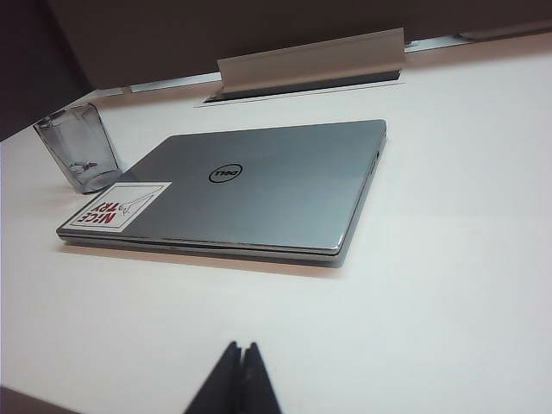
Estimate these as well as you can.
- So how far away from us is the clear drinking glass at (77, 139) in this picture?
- around 494 mm
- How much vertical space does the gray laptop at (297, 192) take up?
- around 21 mm
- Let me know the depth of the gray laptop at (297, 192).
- around 371 mm
